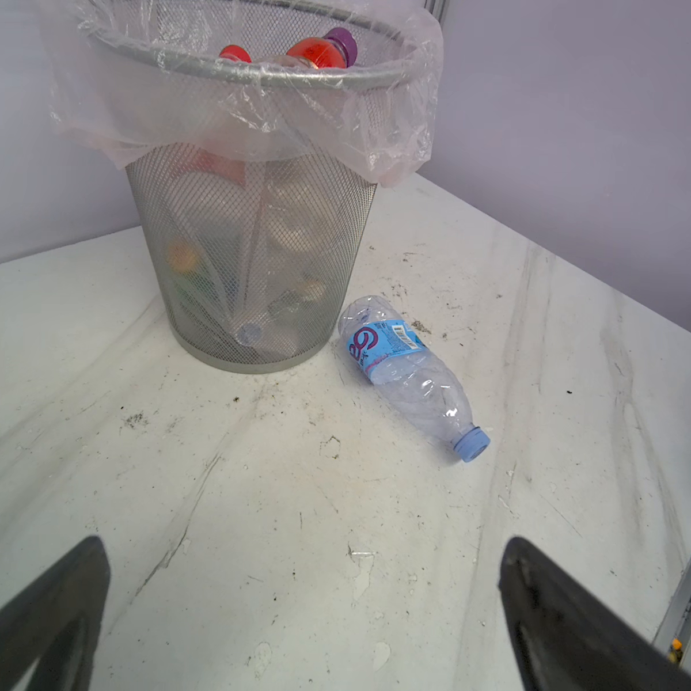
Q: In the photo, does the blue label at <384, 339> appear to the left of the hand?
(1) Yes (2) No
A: (2)
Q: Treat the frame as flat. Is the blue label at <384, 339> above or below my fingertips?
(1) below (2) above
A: (2)
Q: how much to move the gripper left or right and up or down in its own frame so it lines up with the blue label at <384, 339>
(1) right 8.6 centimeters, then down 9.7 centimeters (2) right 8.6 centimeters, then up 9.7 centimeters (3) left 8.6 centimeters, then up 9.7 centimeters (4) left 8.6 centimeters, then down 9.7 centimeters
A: (1)
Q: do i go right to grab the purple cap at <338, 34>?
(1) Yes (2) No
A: (1)
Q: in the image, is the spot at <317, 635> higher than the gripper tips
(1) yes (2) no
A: (2)
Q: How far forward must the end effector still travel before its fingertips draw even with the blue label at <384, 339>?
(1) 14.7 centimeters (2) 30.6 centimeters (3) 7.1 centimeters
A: (2)
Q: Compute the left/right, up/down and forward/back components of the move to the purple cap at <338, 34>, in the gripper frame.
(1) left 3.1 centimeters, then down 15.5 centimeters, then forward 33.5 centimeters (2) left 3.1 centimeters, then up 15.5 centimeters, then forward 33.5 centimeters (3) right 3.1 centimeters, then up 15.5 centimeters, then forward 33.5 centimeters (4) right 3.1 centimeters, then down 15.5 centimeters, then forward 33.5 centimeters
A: (3)
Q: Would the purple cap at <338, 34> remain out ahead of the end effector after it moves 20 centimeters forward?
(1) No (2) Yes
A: (2)
